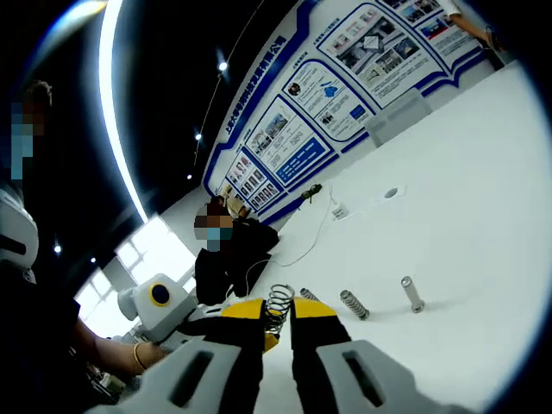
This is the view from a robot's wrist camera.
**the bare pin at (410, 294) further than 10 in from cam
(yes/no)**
no

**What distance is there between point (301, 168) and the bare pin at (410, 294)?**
about 268 cm

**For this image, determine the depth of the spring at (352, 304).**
about 19 cm

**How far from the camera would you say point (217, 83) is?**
about 225 cm

